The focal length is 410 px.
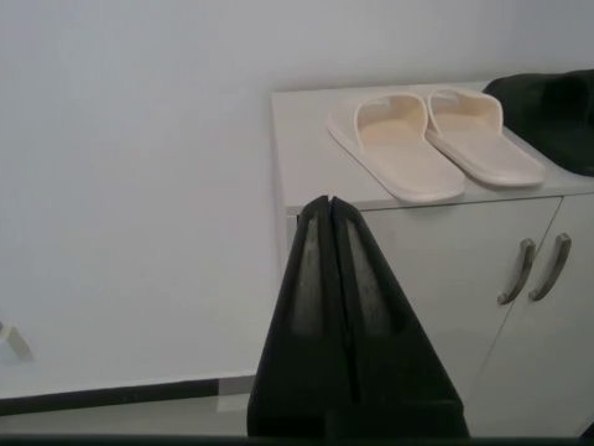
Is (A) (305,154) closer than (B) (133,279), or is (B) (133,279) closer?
(A) (305,154)

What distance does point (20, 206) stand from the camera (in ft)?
1.83

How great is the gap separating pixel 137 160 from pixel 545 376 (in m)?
0.61

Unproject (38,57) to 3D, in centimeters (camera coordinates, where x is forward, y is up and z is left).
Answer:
(45.9, 18.9, 29.5)

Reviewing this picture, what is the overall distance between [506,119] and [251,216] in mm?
362

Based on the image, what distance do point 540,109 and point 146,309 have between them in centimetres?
64.4

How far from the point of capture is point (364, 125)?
37.3cm

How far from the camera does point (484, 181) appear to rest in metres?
0.32

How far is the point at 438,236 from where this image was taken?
34.3 centimetres

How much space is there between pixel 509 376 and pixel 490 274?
0.21 meters

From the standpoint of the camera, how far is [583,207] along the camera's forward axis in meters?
0.35

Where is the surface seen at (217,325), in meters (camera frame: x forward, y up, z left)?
(0.750, -0.190, 0.149)

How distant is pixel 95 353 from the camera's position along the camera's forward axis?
75.5 cm

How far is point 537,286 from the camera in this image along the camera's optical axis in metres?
0.40

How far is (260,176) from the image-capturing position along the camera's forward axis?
581mm

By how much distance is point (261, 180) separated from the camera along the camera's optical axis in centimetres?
58.3

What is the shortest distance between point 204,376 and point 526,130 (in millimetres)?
735

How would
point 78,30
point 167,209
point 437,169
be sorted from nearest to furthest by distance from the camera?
point 437,169
point 78,30
point 167,209

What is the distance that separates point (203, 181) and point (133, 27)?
0.679 ft

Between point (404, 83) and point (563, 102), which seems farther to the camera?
point (404, 83)

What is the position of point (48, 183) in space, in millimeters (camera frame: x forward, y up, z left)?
(547, 53, 338)

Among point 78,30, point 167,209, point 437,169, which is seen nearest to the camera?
point 437,169

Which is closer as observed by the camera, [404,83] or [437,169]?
[437,169]
